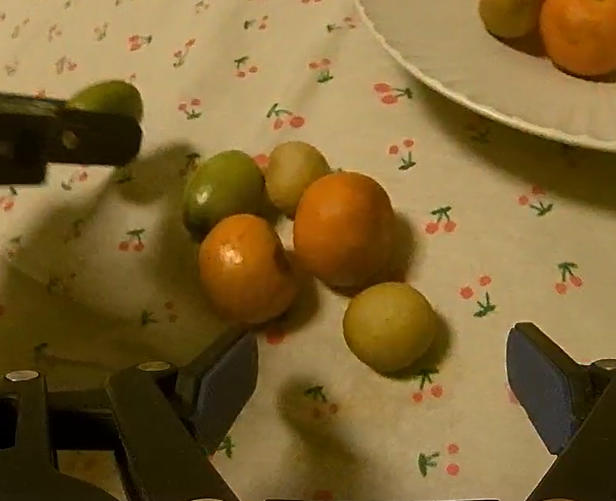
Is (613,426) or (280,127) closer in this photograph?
(613,426)

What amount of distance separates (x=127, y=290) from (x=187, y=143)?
0.234ft

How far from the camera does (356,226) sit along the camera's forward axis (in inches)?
7.21

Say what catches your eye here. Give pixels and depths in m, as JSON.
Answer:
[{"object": "pale yellow-green fruit", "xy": [390, 327], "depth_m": 0.172}, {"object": "green fruit", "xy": [224, 189], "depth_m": 0.211}]

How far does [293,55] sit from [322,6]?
0.131 feet

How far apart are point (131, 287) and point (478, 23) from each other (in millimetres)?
179

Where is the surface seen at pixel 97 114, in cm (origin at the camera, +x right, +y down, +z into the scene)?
(-6.6, -4.0, 17.6)

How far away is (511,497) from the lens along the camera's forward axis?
6.04 inches

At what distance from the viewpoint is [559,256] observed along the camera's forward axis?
0.620 feet

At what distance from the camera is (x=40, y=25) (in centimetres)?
34.7

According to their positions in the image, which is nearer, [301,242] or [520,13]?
[301,242]

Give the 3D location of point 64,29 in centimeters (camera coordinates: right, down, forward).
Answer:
(-15.5, -13.1, 33.5)

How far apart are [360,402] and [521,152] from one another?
4.37 inches

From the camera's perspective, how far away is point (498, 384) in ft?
0.566

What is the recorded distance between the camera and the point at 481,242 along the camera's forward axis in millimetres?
199

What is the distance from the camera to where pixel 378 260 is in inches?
7.48

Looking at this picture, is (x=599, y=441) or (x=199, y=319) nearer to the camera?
(x=599, y=441)

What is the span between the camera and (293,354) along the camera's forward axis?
0.194m
